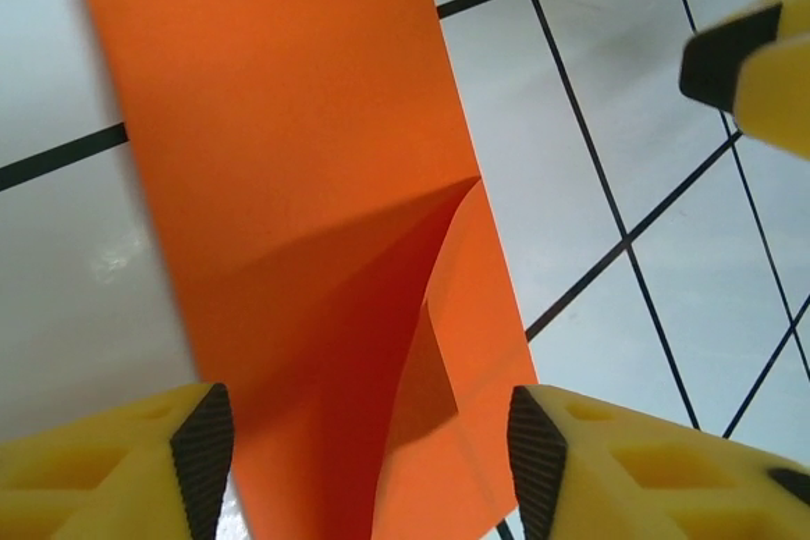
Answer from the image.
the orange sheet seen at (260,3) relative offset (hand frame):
1 inch left / 2 inches up / 3 inches forward
